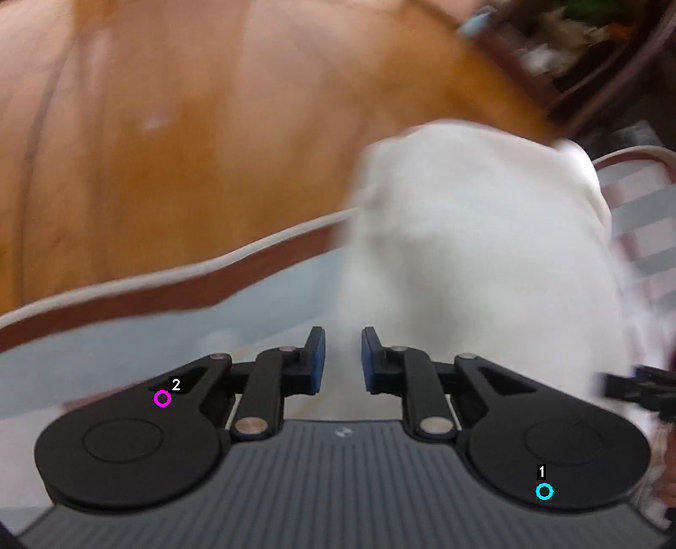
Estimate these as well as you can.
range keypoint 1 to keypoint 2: 0.088 metres.
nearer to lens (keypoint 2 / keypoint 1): Keypoint 1.
